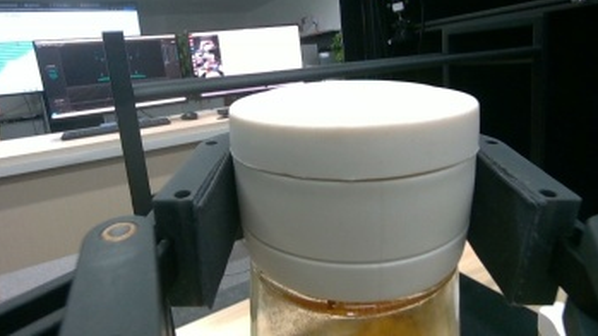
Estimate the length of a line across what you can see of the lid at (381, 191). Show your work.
Actual size ≈ 5.0 cm
Edge pixels: (237, 191), (472, 191)
Size in pixels = 472 - 237 = 235 px
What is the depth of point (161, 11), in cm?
564.9
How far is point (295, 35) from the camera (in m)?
1.973
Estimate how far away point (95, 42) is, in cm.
156.9
